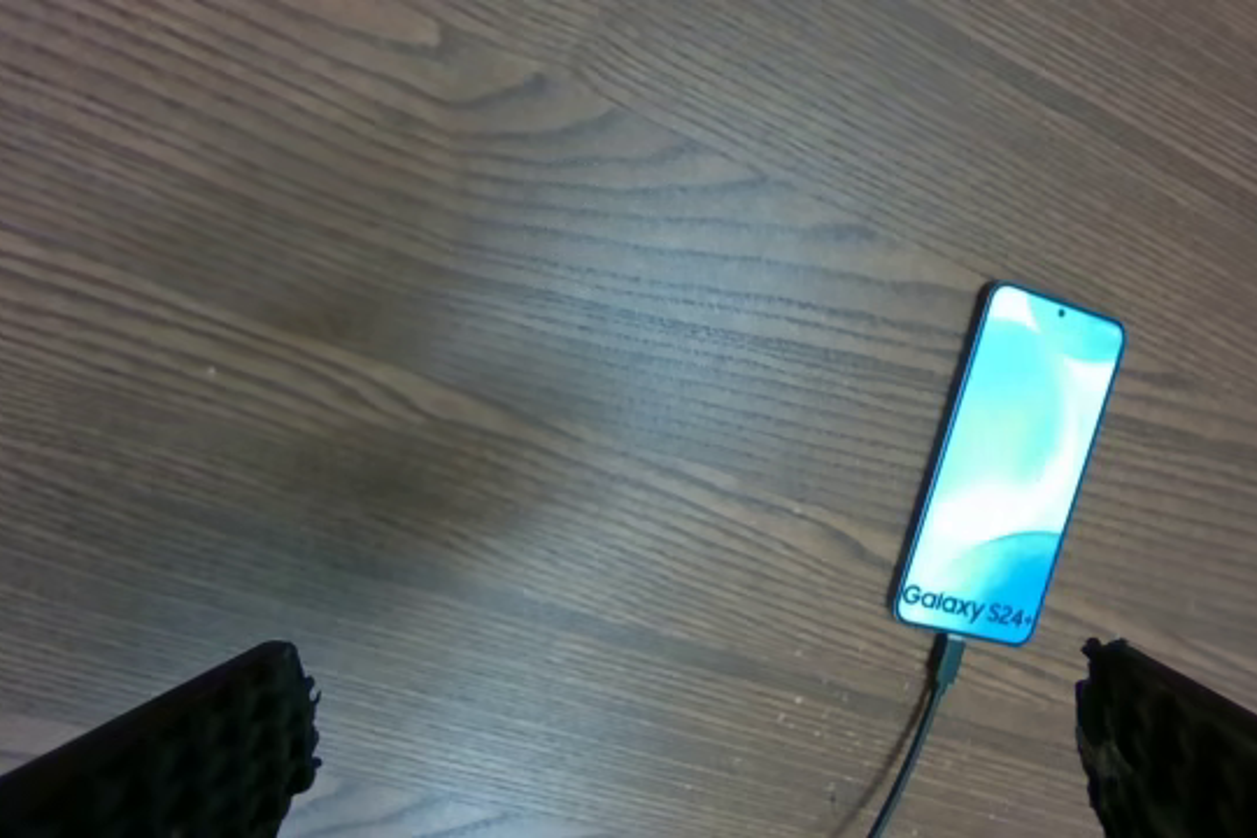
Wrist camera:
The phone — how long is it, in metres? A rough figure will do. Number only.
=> 0.15
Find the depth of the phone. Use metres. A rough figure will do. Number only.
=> 0.34
